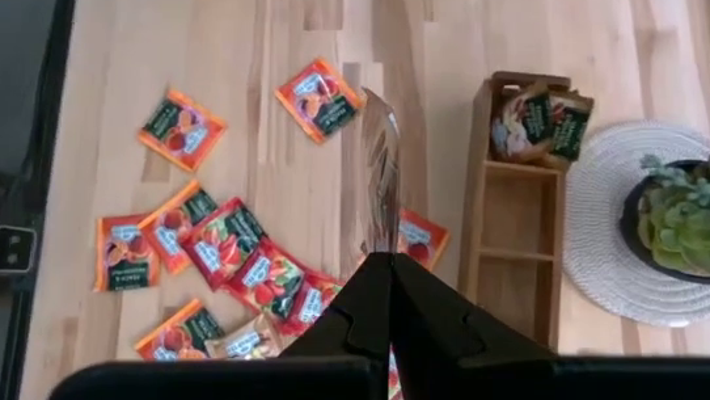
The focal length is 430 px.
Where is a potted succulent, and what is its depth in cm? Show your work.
Location: (693, 210)
Edges: (692, 160), (692, 281)
Size in the image = 281 - 160 = 121 px
Physical size ~ 10.0 cm
Depth = focal length * physical size / size in the image = 430 * 10.0 / 121 = 35.5 cm
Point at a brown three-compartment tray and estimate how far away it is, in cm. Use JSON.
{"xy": [512, 226], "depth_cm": 40.9}
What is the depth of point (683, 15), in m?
0.45
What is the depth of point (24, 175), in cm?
45.2
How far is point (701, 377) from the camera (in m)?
0.04
